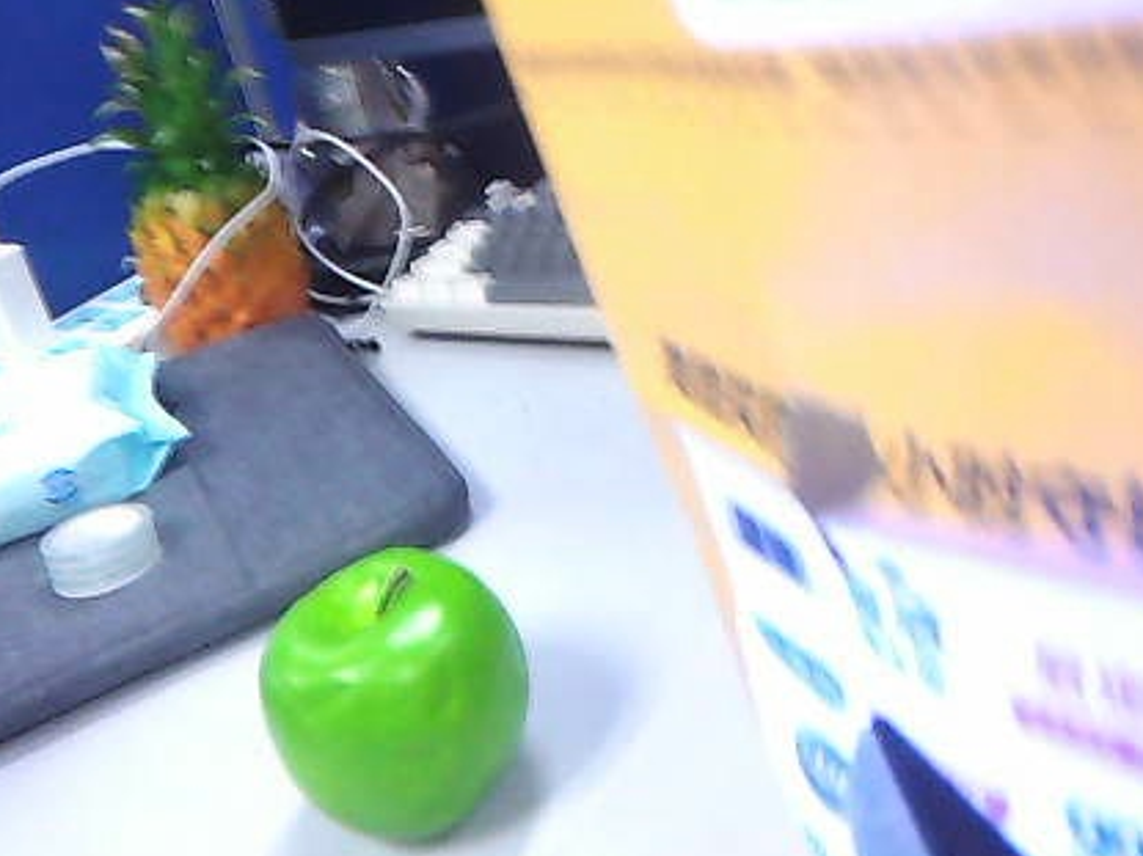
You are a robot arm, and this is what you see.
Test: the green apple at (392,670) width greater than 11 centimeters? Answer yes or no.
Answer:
No.
